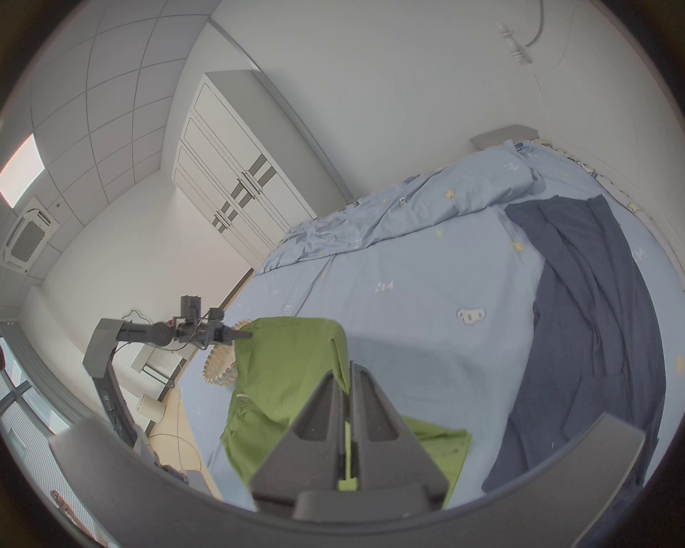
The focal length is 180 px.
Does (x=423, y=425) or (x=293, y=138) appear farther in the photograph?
(x=293, y=138)

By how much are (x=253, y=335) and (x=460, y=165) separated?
0.877m

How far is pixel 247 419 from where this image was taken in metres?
0.337

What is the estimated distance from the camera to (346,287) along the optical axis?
0.570 m

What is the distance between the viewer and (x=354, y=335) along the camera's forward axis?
41.3cm

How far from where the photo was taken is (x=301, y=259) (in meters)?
0.957

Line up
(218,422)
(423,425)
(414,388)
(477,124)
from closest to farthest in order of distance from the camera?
(423,425)
(414,388)
(218,422)
(477,124)

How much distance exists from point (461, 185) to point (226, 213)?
2.146 metres

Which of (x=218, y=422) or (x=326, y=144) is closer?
(x=218, y=422)

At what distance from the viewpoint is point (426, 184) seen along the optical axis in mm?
611

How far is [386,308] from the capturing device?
1.370ft

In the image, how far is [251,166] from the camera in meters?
1.241

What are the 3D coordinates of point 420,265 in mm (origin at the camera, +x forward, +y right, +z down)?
(450, 202, -21)

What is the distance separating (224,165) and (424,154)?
5.490 feet

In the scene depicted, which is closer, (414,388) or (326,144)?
(414,388)

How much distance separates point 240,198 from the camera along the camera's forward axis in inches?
61.06

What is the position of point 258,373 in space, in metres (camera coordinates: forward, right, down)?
(0.342, -0.177, 0.209)

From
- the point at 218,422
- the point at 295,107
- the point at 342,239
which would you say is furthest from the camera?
the point at 295,107

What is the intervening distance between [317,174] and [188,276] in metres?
2.645

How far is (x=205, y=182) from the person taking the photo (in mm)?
1532

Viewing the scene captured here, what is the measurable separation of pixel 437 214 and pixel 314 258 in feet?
1.886

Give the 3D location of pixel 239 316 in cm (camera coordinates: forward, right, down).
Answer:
(93.1, -56.8, 23.6)

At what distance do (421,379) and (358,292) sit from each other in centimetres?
29.7
